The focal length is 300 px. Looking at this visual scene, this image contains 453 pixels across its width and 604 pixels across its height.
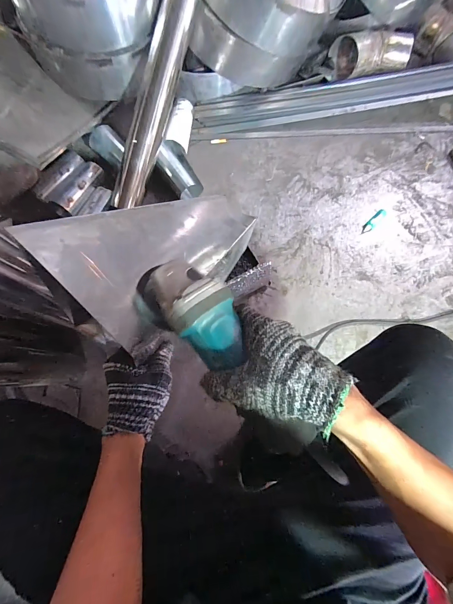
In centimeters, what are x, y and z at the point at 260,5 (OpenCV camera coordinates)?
(8.9, -78.8, 79.3)

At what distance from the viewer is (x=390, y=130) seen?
101.2cm

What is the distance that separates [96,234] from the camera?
1.458 feet

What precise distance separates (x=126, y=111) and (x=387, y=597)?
1.326 meters

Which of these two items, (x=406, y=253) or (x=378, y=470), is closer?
(x=378, y=470)

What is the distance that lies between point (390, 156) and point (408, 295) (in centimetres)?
47.5

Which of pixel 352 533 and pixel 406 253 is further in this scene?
pixel 406 253

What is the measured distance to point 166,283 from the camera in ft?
1.110

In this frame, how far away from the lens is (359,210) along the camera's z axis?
0.929 m

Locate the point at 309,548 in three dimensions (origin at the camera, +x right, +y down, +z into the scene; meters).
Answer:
(0.109, 0.322, 0.389)

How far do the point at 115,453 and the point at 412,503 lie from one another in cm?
32.0

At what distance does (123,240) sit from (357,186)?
806 mm

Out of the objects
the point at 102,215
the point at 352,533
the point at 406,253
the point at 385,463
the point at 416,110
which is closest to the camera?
the point at 385,463

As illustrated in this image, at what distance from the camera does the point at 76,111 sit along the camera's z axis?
91.4 centimetres

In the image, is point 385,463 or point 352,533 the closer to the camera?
point 385,463

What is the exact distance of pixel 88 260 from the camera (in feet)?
1.329

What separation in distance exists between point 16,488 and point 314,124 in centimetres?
119.4

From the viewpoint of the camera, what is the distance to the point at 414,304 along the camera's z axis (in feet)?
2.848

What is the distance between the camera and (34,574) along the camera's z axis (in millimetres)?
365

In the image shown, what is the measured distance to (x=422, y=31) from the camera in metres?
1.035

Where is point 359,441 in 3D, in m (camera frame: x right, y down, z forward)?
(0.124, 0.129, 0.277)

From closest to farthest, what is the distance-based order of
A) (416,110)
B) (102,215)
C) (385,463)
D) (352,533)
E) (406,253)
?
(385,463) → (352,533) → (102,215) → (406,253) → (416,110)

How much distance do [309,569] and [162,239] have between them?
0.498 m
